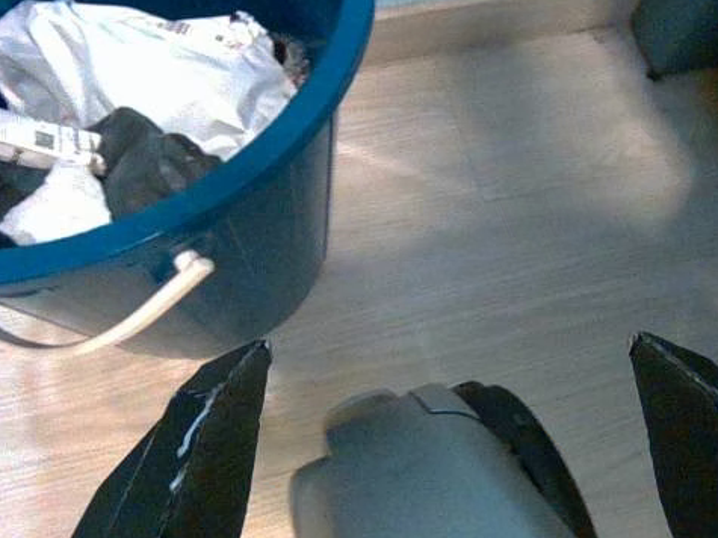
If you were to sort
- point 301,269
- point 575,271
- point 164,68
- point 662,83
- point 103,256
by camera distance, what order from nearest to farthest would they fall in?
1. point 103,256
2. point 164,68
3. point 301,269
4. point 575,271
5. point 662,83

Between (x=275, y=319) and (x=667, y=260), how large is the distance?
1.198 feet

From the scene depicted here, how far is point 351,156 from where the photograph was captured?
600 mm

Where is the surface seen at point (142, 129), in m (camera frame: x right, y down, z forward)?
(-0.124, -0.081, 0.367)

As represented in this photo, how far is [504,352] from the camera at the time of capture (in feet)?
1.750

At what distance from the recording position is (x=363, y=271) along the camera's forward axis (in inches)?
22.00

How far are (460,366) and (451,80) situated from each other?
29.6 cm

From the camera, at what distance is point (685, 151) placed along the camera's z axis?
0.608 m

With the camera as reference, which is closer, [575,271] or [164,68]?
[164,68]

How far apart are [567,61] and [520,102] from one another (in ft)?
0.254

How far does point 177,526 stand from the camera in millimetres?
73

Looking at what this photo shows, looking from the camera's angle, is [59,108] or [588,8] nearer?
[59,108]

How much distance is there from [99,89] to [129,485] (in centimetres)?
37.4

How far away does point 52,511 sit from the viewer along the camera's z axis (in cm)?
48.8

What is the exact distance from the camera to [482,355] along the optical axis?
53.2 cm

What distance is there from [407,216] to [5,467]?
38.4 centimetres

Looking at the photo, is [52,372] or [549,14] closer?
[52,372]

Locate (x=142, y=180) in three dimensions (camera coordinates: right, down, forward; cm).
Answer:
(-11.7, -4.8, 34.5)

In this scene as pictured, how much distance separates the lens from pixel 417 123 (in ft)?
2.014

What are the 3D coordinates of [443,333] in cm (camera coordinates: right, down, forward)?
(7.4, 5.6, 53.9)

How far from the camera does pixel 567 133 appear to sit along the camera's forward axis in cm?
61.2

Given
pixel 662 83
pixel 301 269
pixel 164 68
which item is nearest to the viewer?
pixel 164 68

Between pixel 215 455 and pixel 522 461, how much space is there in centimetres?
12.9
